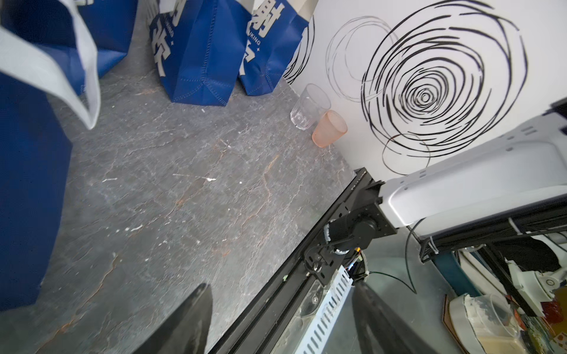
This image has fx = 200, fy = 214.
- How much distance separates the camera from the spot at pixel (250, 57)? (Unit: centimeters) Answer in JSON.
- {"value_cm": 43.9}
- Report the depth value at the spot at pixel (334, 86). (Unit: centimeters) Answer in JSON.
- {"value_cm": 62.4}
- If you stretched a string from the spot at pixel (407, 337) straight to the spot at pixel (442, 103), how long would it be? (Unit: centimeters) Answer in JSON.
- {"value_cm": 59.2}
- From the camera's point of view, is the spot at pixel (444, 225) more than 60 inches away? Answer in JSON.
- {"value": false}
